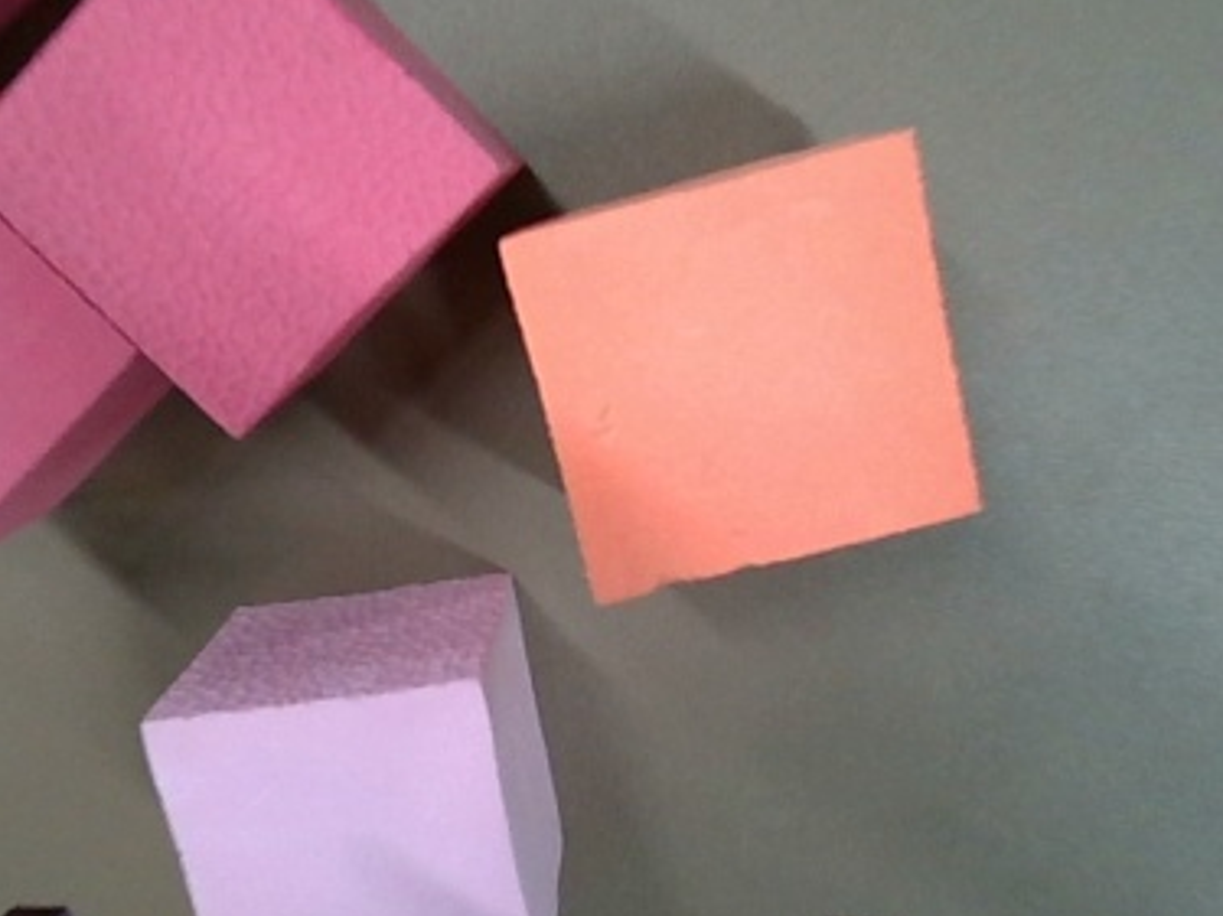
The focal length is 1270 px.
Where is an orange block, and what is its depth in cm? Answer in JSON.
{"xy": [738, 347], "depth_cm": 18.9}
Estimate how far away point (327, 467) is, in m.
0.260
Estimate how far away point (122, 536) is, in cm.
26.7
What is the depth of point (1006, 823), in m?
0.270
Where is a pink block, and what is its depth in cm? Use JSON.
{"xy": [347, 754], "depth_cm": 21.1}
